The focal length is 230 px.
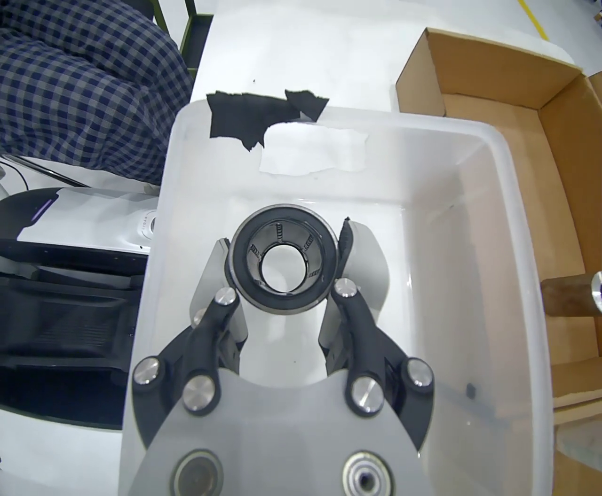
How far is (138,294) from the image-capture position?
50.2cm

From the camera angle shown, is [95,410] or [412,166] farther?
[95,410]

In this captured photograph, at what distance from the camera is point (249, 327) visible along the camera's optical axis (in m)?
0.188

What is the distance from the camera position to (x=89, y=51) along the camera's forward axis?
34.5 centimetres

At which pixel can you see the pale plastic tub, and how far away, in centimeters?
(499, 141), 12.7 centimeters

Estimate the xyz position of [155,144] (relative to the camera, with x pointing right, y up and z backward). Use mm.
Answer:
(-262, 180, -422)

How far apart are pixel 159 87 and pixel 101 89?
0.365 feet

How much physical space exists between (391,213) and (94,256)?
0.539 metres

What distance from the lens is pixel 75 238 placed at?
42.0 cm

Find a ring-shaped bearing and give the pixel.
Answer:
(255, 286)

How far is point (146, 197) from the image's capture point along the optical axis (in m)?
0.477

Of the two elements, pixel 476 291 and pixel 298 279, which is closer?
pixel 476 291

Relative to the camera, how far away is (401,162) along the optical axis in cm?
16.2

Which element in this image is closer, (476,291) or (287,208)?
(287,208)

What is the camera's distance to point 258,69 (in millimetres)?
261

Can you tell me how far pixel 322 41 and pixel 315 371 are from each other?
38.1 centimetres

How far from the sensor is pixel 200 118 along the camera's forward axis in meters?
0.128

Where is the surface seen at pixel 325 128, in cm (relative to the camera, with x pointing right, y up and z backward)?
(2.0, 6.7, -13.5)

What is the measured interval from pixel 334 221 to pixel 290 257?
54mm
